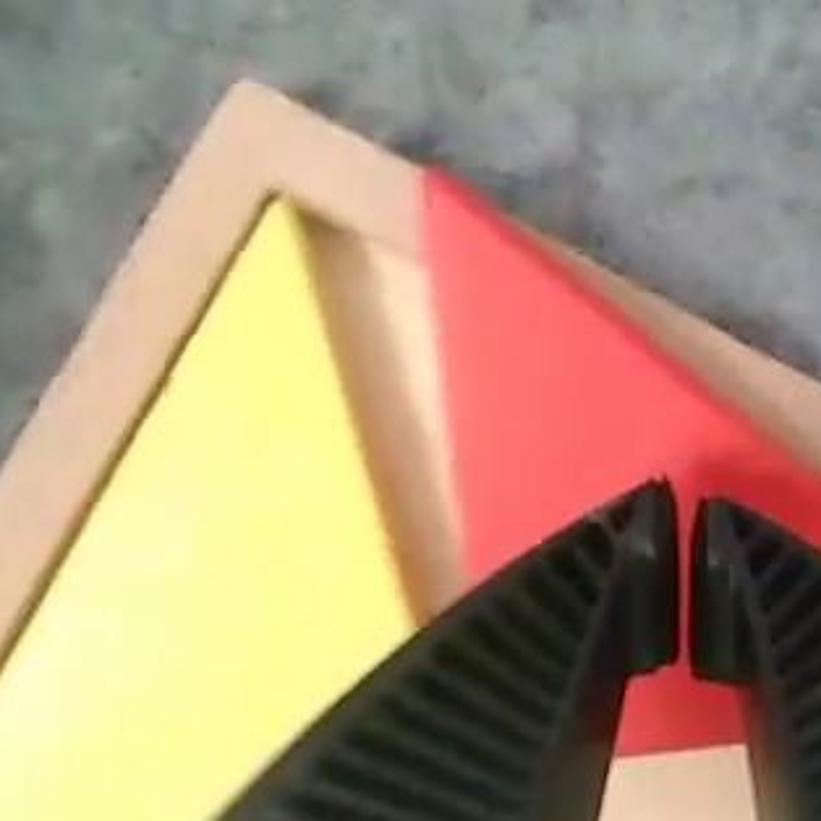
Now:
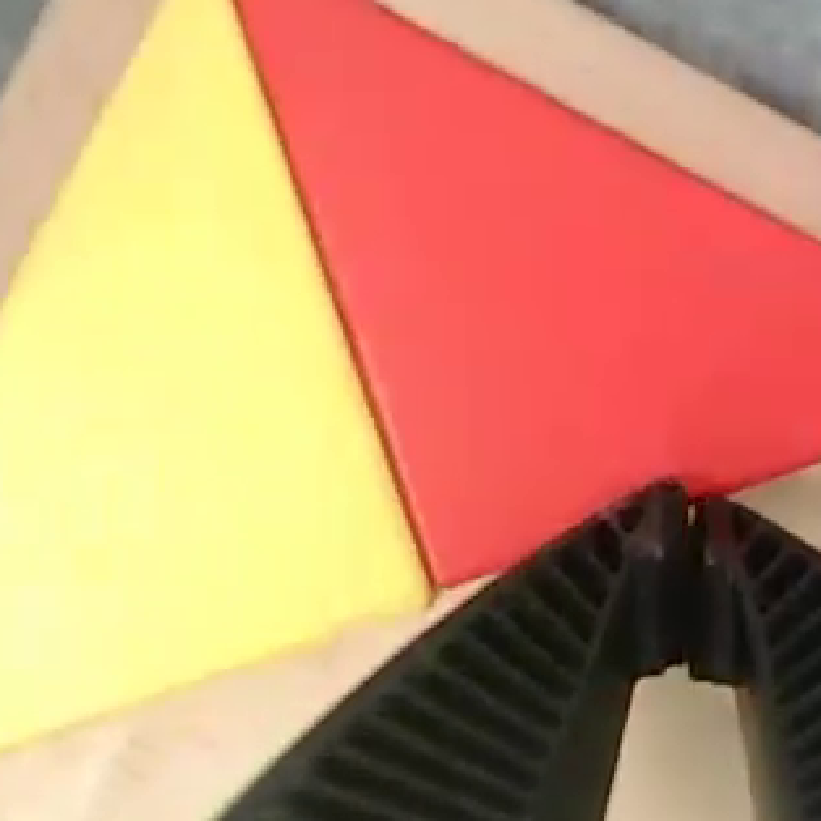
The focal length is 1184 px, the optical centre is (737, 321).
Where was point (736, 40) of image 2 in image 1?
[715, 269]
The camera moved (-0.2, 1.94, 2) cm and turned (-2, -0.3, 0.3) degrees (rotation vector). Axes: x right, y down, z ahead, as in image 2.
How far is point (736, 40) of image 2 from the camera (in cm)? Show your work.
In image 1: (715, 269)
Lens distortion: small
Without the rotation = (715, 269) rotated by (2, 0.3, -0.3) degrees = (721, 228)
Parallax in y = 228 - 40 = 188 px
Pixels from centre = 228 - 321 = -93 px
Depth = (focal length * move down - pixels from centre * move ahead) / parallax = (1184 * 1.94 - (-93) * 2) / 188 = (2296.96 - (-186)) / 188 = 2482.96 / 188 = 13.2 cm
